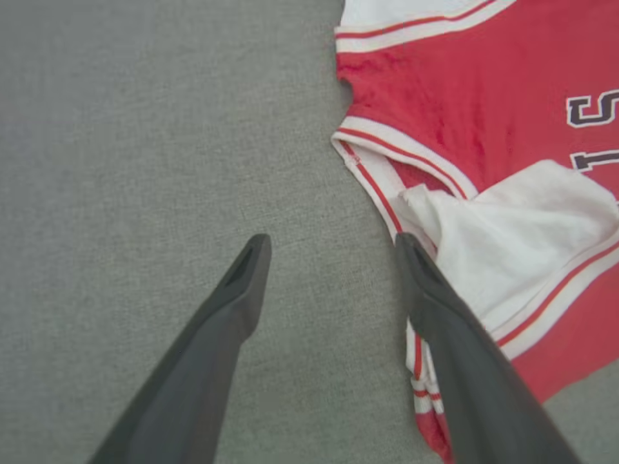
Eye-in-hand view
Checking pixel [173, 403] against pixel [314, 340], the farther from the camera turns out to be pixel [314, 340].
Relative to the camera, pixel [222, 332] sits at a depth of 0.07 m.
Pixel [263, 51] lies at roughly 0.21 m from the camera.
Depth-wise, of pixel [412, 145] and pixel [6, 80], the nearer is pixel [412, 145].
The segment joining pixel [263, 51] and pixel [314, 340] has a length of 0.19 m.
